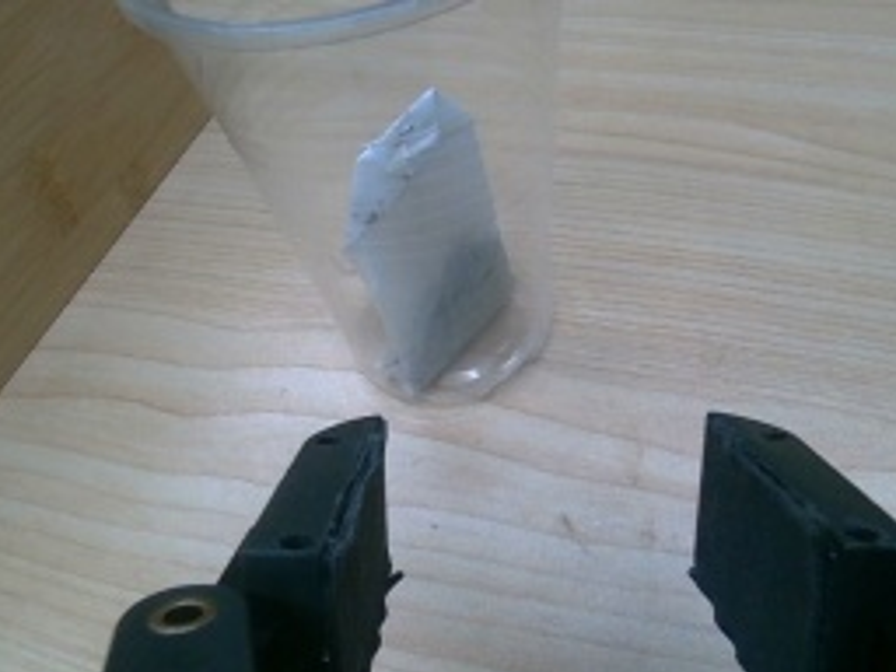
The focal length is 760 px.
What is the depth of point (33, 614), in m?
0.159
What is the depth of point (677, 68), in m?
0.234
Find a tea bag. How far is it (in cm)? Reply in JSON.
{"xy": [425, 243], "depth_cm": 13.0}
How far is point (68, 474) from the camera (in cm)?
17.8
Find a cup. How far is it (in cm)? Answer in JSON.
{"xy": [383, 99], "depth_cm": 10.3}
